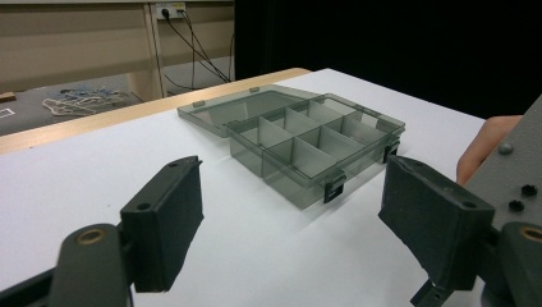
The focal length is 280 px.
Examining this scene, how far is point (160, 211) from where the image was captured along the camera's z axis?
0.07 meters

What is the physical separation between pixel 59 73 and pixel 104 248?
167.0cm

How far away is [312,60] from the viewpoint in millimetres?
1327

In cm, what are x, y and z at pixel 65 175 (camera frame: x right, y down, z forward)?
(-22.0, 2.5, 29.7)

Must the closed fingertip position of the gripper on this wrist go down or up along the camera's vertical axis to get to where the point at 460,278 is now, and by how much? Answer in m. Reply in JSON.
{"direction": "down", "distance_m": 0.027}

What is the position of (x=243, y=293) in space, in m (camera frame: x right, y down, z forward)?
(-0.019, 0.103, 0.203)

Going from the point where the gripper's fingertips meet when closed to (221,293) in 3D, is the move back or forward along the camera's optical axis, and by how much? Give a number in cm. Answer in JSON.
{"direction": "forward", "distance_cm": 8.9}

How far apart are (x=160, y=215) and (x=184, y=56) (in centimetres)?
182.6

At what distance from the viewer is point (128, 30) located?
1.44m

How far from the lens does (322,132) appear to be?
0.34m

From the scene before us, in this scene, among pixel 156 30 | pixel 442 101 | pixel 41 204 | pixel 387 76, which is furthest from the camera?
pixel 156 30

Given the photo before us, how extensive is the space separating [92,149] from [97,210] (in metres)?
0.12

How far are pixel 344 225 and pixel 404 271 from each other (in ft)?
0.20

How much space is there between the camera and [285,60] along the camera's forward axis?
1.47 meters

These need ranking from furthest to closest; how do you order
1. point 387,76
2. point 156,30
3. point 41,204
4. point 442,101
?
point 156,30
point 387,76
point 442,101
point 41,204

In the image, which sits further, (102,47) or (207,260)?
(102,47)

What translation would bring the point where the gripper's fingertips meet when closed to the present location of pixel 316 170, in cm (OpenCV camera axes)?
(4.1, 1.3, 19.3)

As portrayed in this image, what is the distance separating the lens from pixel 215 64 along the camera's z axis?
7.162 feet

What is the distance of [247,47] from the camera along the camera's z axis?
59.62 inches

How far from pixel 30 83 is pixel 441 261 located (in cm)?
172.0

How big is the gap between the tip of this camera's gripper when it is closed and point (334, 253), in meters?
0.15

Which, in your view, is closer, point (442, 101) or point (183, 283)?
point (183, 283)

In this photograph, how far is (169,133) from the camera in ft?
1.27

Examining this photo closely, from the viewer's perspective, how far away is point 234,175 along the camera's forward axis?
31.7cm

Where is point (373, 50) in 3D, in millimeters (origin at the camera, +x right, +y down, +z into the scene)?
(402, -396, 1063)

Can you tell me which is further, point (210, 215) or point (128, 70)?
point (128, 70)

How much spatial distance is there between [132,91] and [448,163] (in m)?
2.15
